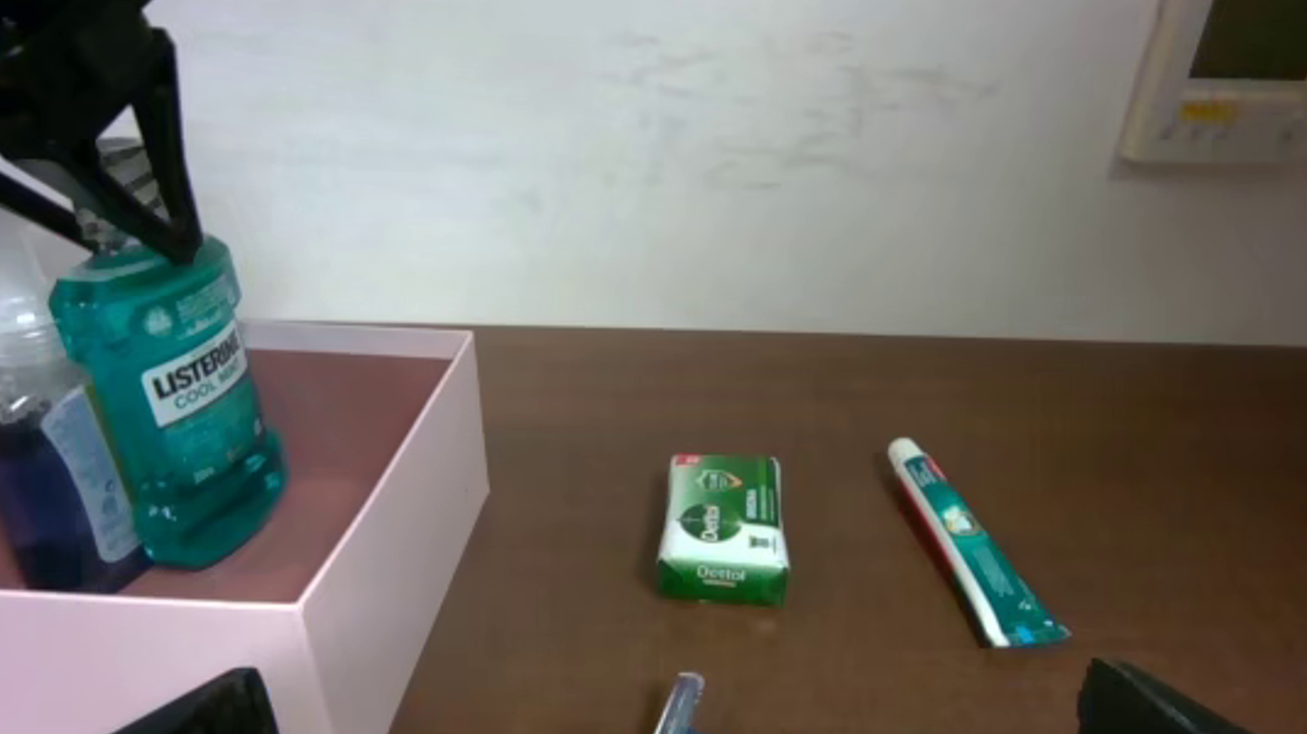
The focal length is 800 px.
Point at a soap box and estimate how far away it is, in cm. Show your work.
Pixel: (725, 549)
Edge pixels: (666, 524), (781, 532)
Span in the image = sqrt((781 - 666)^2 + (532 - 524)^2) = 115 px
Real span ≈ 5.2 cm
Depth = focal length * real span / span in the image = 800 * 5.2 / 115 = 36.2 cm
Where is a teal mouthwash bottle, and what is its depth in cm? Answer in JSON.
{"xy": [143, 309], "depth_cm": 29.4}
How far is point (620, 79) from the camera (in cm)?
53.8
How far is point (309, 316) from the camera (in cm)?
63.3
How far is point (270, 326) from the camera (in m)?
0.384
